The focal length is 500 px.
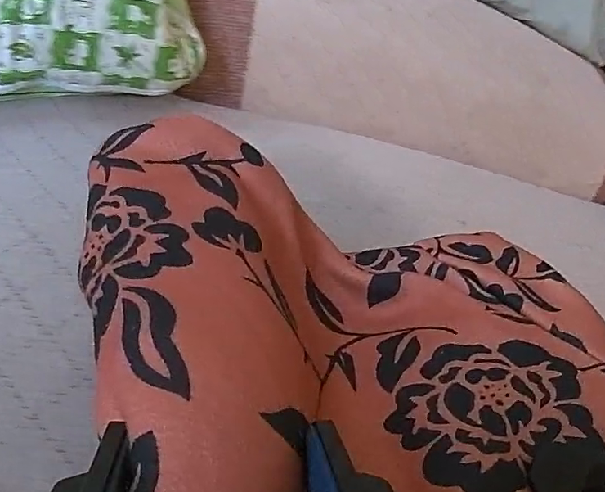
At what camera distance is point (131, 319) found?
0.120m

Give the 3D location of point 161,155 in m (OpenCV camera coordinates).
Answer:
(-0.054, -0.036, 0.189)

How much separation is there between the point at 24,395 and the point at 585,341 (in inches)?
9.73

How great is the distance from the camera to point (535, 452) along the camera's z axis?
13.9cm

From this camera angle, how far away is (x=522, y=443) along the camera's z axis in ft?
0.467

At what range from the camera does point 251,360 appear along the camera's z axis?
4.78 inches

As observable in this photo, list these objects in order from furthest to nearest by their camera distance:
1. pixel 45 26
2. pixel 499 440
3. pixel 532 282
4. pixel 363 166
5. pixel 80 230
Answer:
1. pixel 363 166
2. pixel 45 26
3. pixel 80 230
4. pixel 532 282
5. pixel 499 440

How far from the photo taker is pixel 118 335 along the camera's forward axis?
0.116 m

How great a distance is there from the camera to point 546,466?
5.26 inches

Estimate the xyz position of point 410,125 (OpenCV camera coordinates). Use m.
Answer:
(0.142, -0.155, 0.628)

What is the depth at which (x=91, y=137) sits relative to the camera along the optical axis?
1.304 ft

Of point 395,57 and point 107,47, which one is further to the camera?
point 395,57

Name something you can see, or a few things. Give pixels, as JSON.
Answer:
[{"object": "orange floral garment", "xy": [300, 316]}]

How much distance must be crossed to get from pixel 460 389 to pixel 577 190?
734 mm

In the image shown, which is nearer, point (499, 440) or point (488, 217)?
point (499, 440)

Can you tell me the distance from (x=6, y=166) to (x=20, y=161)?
0.012 m

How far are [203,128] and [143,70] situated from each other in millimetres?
267

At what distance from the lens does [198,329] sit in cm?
12.0
